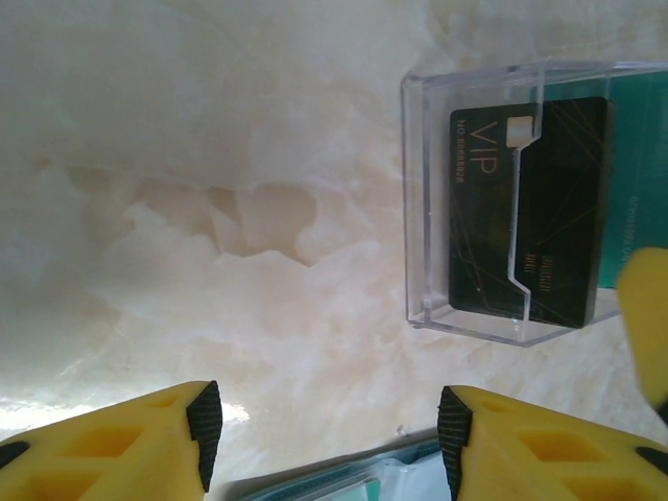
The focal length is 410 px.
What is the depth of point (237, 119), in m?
0.125
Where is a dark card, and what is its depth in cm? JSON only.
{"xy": [565, 166], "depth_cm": 14.8}
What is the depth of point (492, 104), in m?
0.188
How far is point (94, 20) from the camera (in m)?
0.101
